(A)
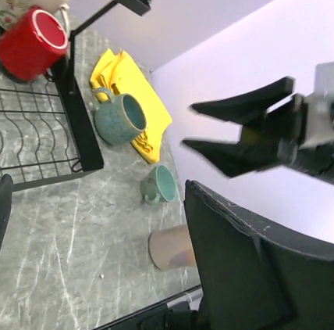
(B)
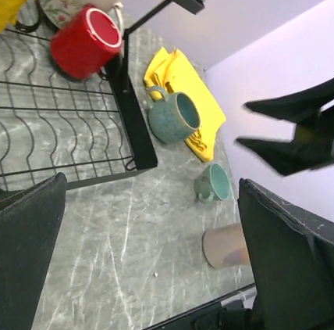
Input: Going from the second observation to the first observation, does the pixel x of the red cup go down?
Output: Yes.
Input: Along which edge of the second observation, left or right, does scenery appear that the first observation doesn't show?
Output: Left.
